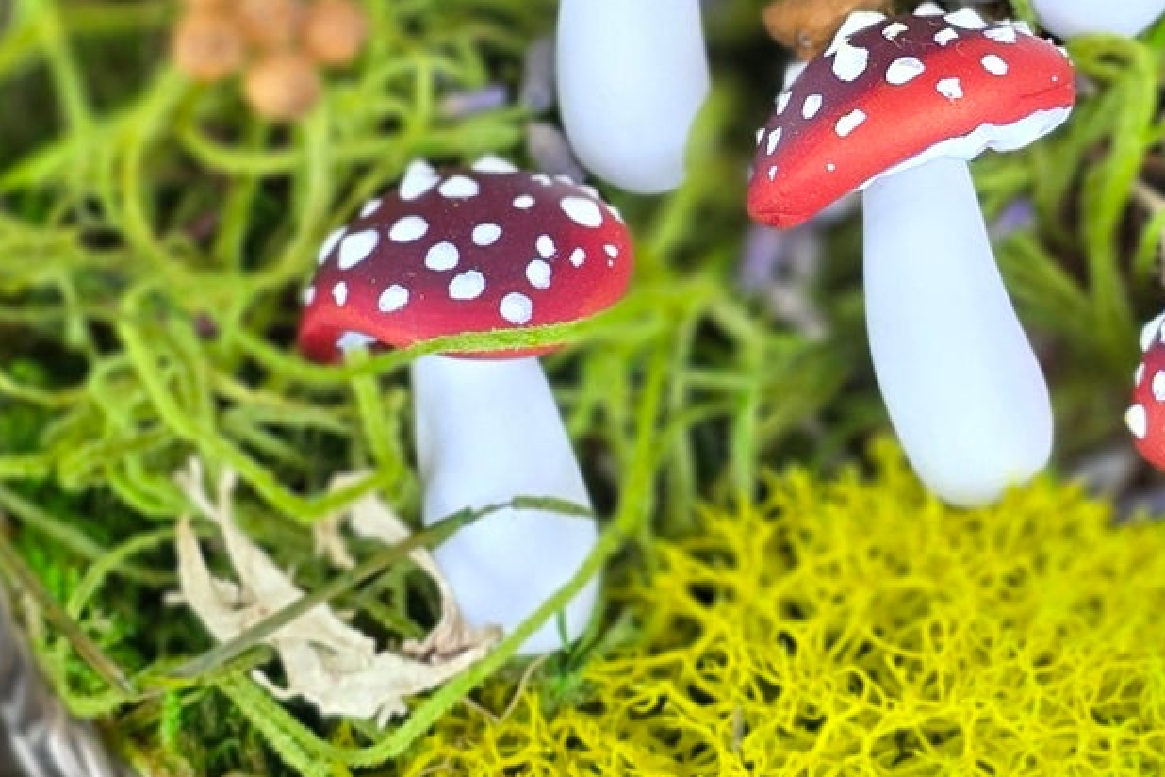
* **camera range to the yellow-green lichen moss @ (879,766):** 0.18 m
